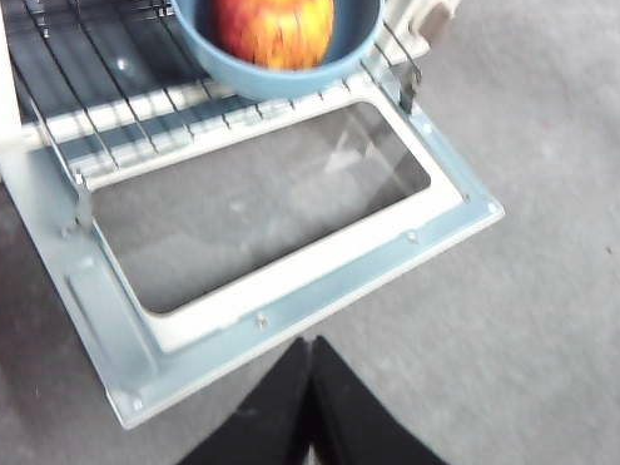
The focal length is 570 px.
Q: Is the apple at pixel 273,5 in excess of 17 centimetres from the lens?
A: Yep.
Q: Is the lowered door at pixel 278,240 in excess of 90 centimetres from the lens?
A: Nope.
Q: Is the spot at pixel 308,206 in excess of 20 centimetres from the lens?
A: Yep.
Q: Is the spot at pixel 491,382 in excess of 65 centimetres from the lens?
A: Nope.
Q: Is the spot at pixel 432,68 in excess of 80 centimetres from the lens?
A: Nope.
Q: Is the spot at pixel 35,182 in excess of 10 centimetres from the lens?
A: Yep.
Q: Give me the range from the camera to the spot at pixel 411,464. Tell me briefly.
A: Maybe 7.3 centimetres.
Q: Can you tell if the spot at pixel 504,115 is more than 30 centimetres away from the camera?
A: Yep.
